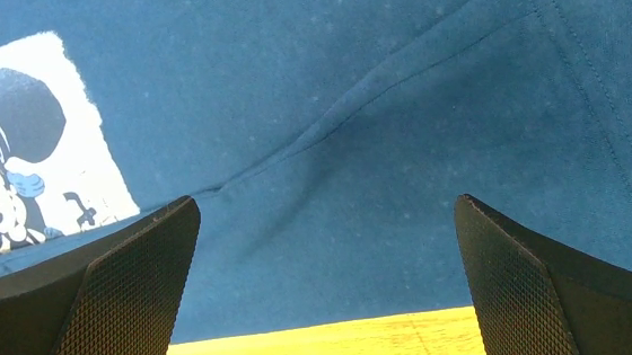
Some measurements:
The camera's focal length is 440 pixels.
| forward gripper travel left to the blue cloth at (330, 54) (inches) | 2.6 |
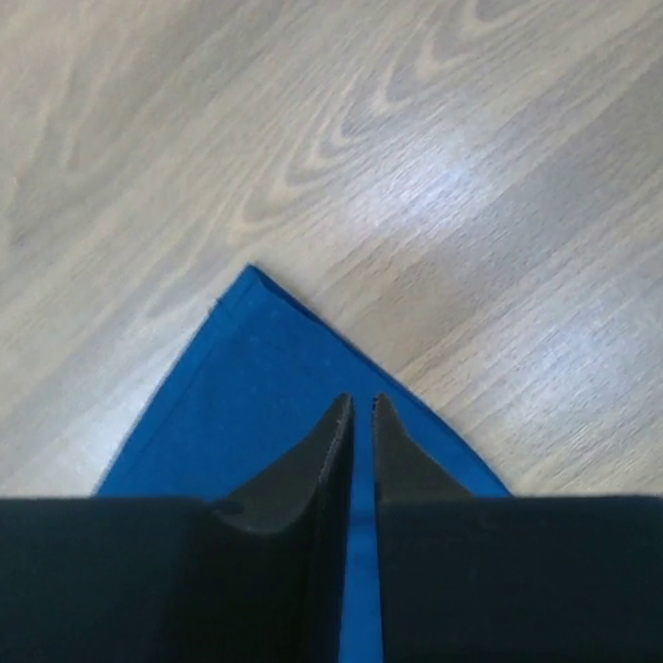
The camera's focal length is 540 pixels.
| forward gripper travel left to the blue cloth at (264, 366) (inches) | 2.1 |
